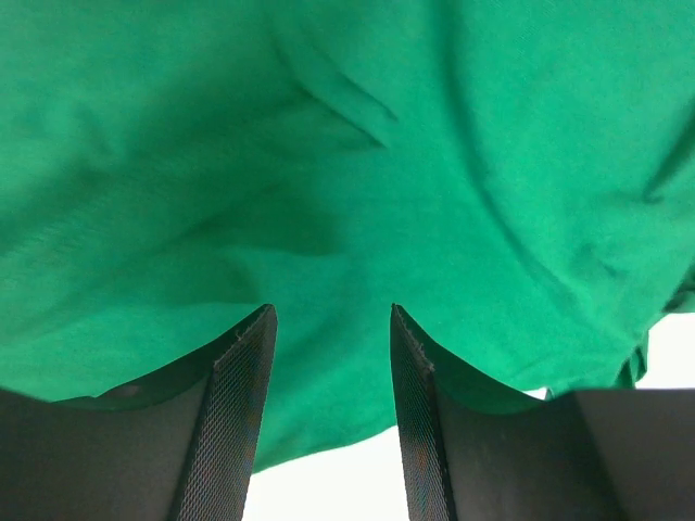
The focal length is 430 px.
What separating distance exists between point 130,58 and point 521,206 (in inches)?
5.51

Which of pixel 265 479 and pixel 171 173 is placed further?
pixel 265 479

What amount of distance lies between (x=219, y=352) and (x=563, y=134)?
0.457 feet

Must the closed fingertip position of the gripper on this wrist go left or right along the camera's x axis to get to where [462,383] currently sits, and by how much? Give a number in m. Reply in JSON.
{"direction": "right", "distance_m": 0.028}

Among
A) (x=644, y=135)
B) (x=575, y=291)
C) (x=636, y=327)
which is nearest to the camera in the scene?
(x=644, y=135)

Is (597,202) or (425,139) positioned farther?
(597,202)

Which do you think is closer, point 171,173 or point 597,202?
point 171,173

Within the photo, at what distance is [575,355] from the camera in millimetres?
242

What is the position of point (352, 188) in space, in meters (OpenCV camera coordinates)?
(0.002, -0.027, 0.149)

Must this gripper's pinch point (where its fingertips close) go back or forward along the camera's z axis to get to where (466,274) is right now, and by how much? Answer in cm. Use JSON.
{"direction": "forward", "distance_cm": 4.4}

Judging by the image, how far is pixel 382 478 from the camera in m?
0.248

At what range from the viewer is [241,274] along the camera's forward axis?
14.7 cm

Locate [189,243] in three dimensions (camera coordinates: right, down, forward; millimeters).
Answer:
(-50, -7, 134)

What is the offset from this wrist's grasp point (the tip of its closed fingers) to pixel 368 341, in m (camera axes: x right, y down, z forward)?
(0.015, 0.017, 0.040)

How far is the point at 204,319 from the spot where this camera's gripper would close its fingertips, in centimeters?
4.4

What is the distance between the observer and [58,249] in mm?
109

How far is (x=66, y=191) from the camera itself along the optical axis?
0.333ft

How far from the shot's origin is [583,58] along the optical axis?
0.136m

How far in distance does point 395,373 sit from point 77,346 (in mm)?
101

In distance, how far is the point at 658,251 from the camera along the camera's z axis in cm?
21.3

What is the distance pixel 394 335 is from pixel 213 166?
7.3 cm

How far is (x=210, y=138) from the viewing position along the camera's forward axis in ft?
0.364

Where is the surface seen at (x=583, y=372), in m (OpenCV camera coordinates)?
(0.140, 0.064, 0.250)

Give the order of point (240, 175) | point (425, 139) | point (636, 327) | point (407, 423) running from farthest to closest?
point (636, 327)
point (425, 139)
point (240, 175)
point (407, 423)

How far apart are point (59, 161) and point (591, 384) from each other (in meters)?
0.284

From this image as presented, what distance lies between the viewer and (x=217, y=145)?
0.374 feet

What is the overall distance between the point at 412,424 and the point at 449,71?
0.327 feet
